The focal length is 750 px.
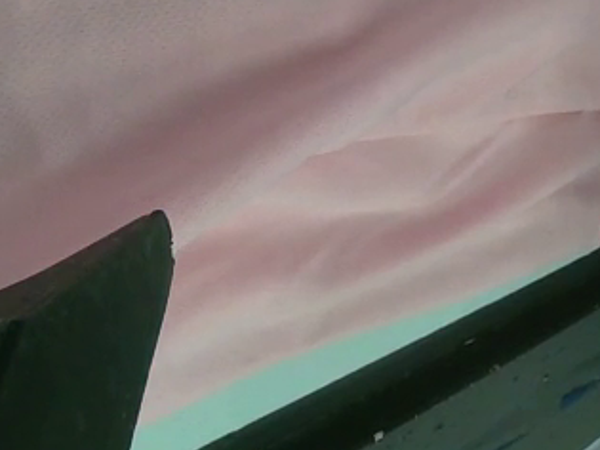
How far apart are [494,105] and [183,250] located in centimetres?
12.0

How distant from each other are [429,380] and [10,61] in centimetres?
24.2

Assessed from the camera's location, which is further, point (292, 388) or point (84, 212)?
point (292, 388)

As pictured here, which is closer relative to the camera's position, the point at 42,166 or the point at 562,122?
the point at 42,166

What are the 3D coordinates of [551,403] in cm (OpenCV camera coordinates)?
(14.4, 10.2, 42.5)

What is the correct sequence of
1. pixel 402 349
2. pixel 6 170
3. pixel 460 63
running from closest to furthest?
pixel 6 170 → pixel 460 63 → pixel 402 349

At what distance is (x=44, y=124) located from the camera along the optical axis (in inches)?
7.04

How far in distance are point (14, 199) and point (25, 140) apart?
0.014 metres

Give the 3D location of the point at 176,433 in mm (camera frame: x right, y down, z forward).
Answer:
(-39, 67, 256)

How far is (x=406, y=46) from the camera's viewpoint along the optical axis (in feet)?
0.720

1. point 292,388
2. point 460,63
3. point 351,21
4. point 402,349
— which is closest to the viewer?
point 351,21

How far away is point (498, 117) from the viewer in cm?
26.5

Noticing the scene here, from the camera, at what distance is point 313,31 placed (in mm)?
202

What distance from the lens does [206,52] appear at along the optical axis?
19.0 centimetres

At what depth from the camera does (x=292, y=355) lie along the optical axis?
26.8cm

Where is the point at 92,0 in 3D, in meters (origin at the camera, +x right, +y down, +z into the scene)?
(-0.048, -0.052, 0.174)

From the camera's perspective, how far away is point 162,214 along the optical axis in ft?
0.511

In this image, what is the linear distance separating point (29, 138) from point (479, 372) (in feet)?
0.847

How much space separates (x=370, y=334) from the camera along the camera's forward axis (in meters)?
0.296

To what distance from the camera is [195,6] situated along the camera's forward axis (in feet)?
0.609

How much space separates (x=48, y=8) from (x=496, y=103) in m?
0.156

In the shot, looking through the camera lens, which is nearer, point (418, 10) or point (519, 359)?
point (418, 10)

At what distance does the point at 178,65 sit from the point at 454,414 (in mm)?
242
